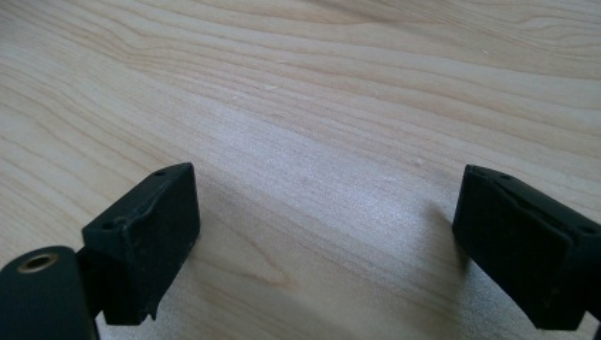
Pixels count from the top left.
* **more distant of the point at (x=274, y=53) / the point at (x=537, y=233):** point at (x=274, y=53)
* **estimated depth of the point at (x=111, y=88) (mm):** 126
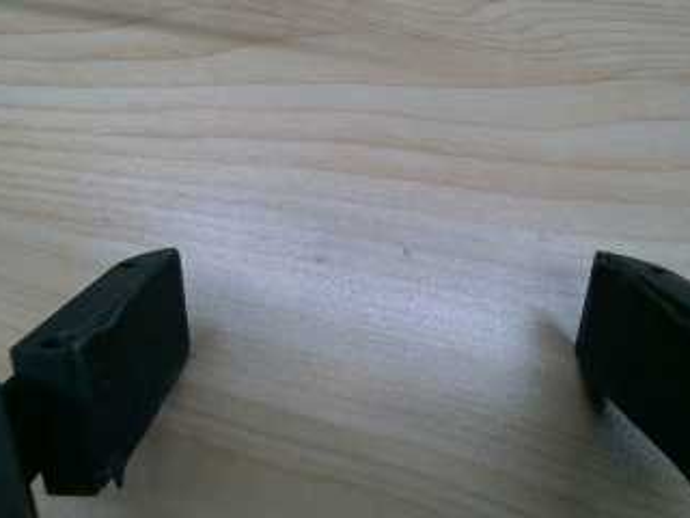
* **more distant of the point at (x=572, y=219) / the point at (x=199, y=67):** point at (x=199, y=67)
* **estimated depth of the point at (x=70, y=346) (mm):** 59
